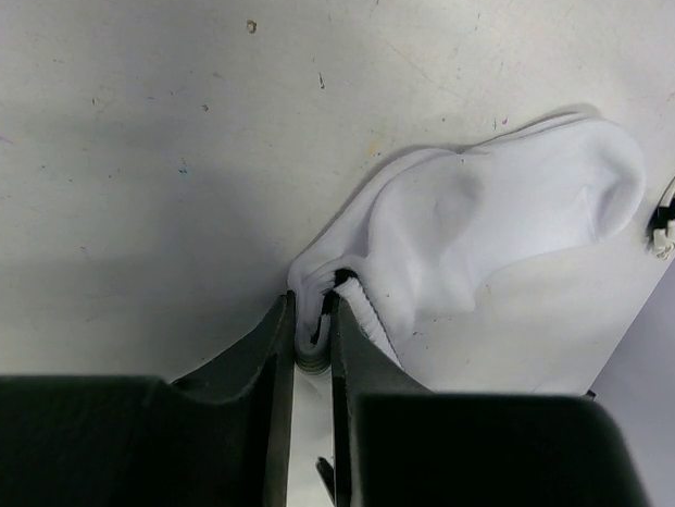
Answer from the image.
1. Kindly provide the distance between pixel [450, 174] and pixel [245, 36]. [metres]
Best guess: 0.100 m.
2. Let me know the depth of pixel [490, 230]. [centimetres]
Maybe 21.4 cm.
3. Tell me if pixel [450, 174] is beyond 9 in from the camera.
no
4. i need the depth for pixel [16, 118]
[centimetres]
Approximately 8.6 cm.
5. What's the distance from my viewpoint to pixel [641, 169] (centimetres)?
About 24.9 cm from the camera.
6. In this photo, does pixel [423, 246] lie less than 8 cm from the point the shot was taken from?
no
